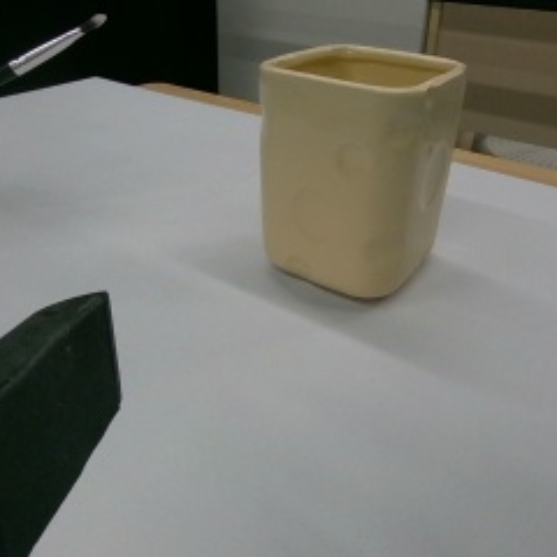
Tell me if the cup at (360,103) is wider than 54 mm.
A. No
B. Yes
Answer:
B. Yes
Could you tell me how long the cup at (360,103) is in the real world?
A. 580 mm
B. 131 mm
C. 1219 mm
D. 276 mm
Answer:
B. 131 mm
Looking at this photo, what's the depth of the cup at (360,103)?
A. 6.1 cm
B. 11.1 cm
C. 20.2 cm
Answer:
C. 20.2 cm
